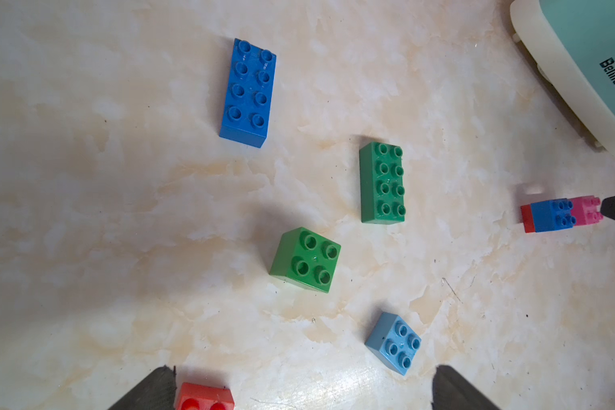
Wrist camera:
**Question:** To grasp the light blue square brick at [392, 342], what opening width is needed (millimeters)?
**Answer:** 37 mm.

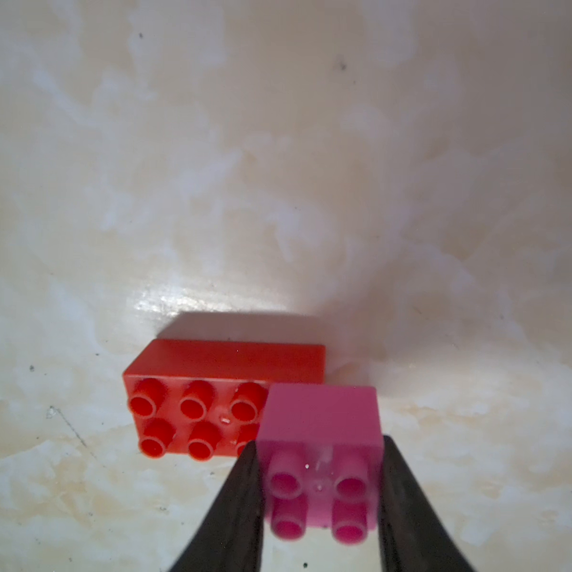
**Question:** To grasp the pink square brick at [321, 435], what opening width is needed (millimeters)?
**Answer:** 30 mm.

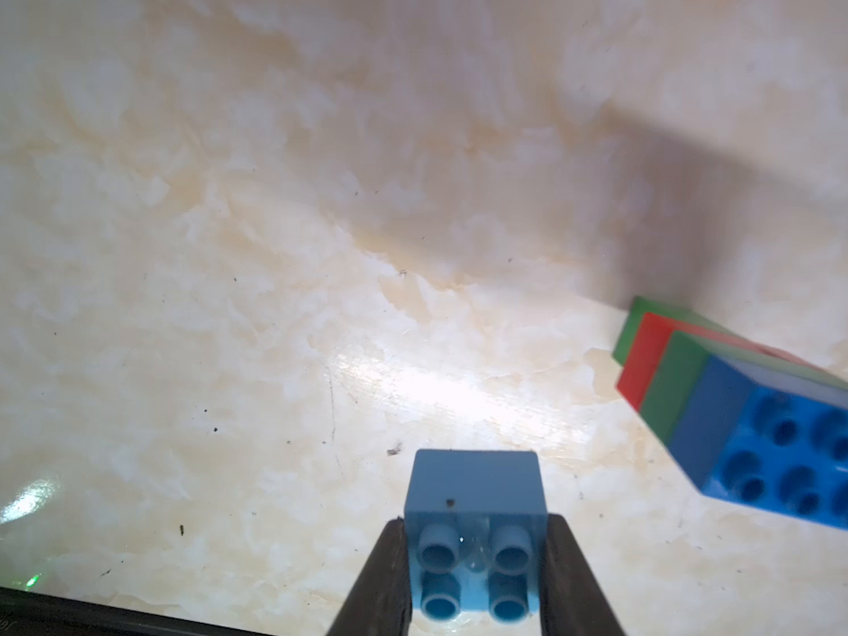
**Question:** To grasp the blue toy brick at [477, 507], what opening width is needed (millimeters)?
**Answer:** 31 mm.

